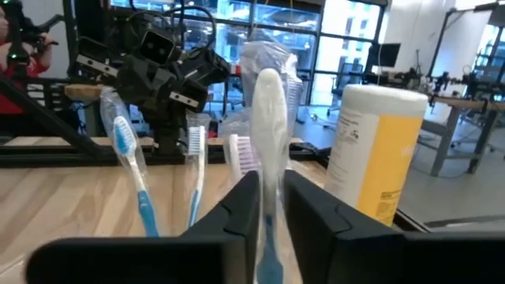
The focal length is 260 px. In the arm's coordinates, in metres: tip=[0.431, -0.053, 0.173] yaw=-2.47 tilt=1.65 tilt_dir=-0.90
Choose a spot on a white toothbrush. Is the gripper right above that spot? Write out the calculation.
White toothbrush: at (269, 117)
Going straight down, the gripper lands at: (276, 183)
Offset right in the picture ≈ -0.005 m
Offset up in the picture ≈ 0.002 m
Picture right, in the arm's axes = (cos(yaw), sin(yaw)) = (cos(-2.47), sin(-2.47)) = (-0.783, -0.622)
Picture up, in the arm's axes = (-sin(yaw), cos(yaw)) = (0.622, -0.783)
Move = offset right × picture right + offset up × picture up = -0.005 × (-0.783, -0.622) + 0.002 × (0.622, -0.783) = (0.005, 0.002) m
Target = tip + move = (0.431, -0.053) + (0.005, 0.002) = (0.436, -0.051) m
Length of the move = √(0.005² + 0.002²) = 0.005 m
Lined up (within 0.02 m)? 0.005 < 0.02, so yes
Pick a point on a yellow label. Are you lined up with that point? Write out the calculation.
Yellow label: at (397, 133)
Going straight down, the gripper lands at: (276, 183)
Offset right in the picture ≈ 0.175 m
Offset up in the picture ≈ 0.211 m
Picture right, in the arm's axes = (cos(yaw), sin(yaw)) = (cos(-2.47), sin(-2.47)) = (-0.783, -0.622)
Picture up, in the arm's axes = (-sin(yaw), cos(yaw)) = (0.622, -0.783)
Move = offset right × picture right + offset up × picture up = 0.175 × (-0.783, -0.622) + 0.211 × (0.622, -0.783) = (-0.006, -0.274) m
Target = tip + move = (0.431, -0.053) + (-0.006, -0.274) = (0.425, -0.327) m
Length of the move = √((-0.006)² + (-0.274)²) = 0.274 m
Lined up (within 0.02 m)? 0.274 ≥ 0.02, so no
